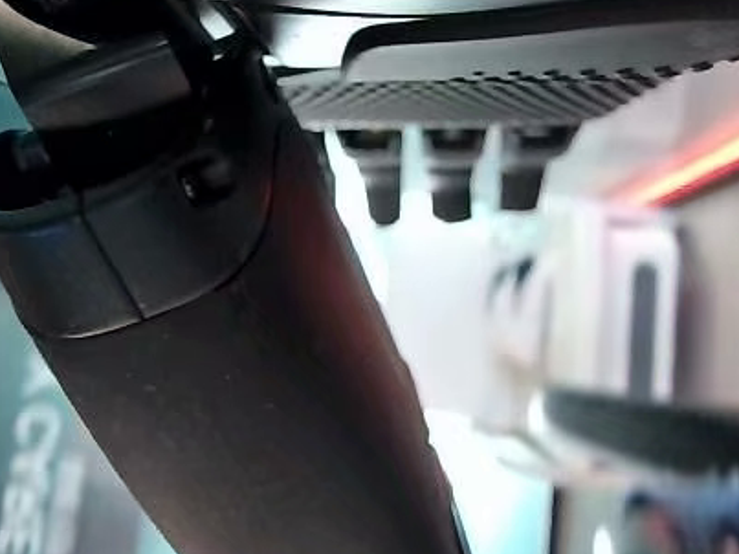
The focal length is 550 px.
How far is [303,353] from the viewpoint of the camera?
6.5cm

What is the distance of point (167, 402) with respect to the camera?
2.55 inches

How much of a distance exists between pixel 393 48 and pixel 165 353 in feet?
0.138

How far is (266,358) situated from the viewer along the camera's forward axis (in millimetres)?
63

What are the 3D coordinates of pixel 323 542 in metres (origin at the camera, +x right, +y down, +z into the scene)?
(-0.006, 0.036, 0.075)

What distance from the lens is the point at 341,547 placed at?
7.5 centimetres

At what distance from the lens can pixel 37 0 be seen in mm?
52

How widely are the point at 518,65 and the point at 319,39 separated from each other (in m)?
0.024

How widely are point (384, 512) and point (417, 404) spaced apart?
0.049 feet

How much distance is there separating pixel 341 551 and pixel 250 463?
0.064ft

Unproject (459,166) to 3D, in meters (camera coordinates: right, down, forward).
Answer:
(0.032, -0.040, 0.198)

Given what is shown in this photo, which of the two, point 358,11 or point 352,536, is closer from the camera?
point 358,11

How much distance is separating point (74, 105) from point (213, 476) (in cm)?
4.5

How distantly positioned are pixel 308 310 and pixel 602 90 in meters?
0.054

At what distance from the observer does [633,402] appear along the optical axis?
0.418 m

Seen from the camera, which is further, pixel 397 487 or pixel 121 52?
pixel 397 487

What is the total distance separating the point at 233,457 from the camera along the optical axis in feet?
0.226

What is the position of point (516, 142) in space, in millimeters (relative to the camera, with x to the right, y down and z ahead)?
(47, -44, 177)

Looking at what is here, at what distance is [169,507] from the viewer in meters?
0.073

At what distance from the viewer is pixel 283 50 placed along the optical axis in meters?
0.063
